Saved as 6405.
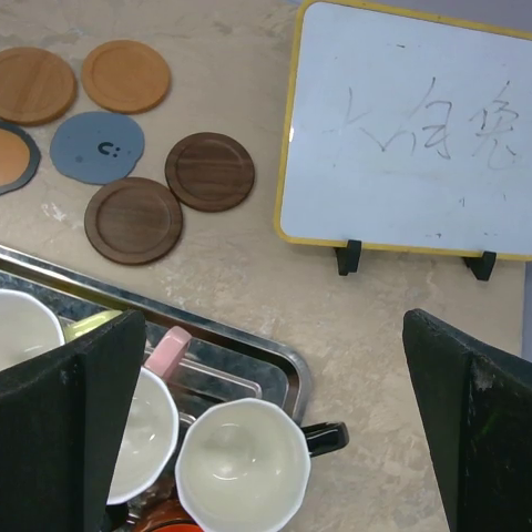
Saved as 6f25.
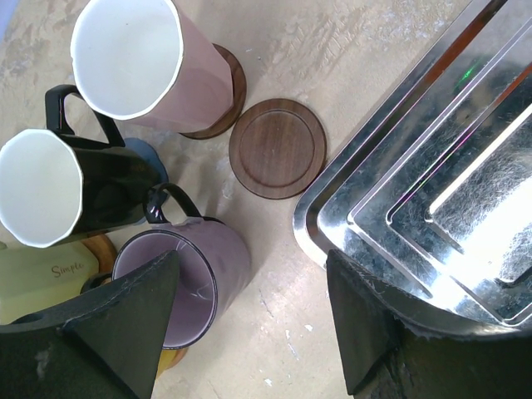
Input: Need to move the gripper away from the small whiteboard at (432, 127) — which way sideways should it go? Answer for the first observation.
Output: left
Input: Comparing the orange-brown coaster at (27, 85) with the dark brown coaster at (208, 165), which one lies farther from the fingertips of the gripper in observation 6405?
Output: the orange-brown coaster
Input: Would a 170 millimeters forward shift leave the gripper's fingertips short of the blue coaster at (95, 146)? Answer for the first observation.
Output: yep
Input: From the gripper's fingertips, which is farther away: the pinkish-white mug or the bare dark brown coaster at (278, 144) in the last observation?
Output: the pinkish-white mug
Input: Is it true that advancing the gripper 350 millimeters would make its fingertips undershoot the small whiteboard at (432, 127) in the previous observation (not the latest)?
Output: nope
